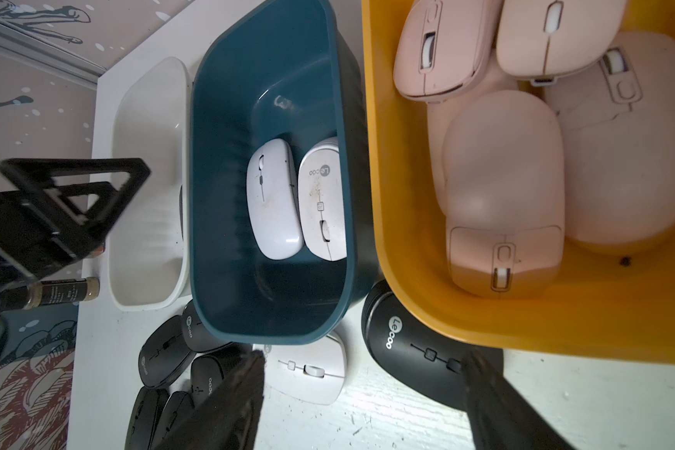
how far the white mouse at (270, 180) from gripper fingers
No need to be exact.
=> about 0.19 m
The yellow bin at (656, 310) — left of the gripper or not? (Y/N)
=> N
Which one, up or down in the camera frame, makes the tool point straight at the teal bin at (277, 85)?
=> up
In the direction the fingers point, how far is the teal bin at (277, 85) ahead of the jaws? No need to be exact.
=> about 0.24 m
How far from the tips of my gripper is the black mouse at (164, 358)? No need to be exact.
=> about 0.33 m
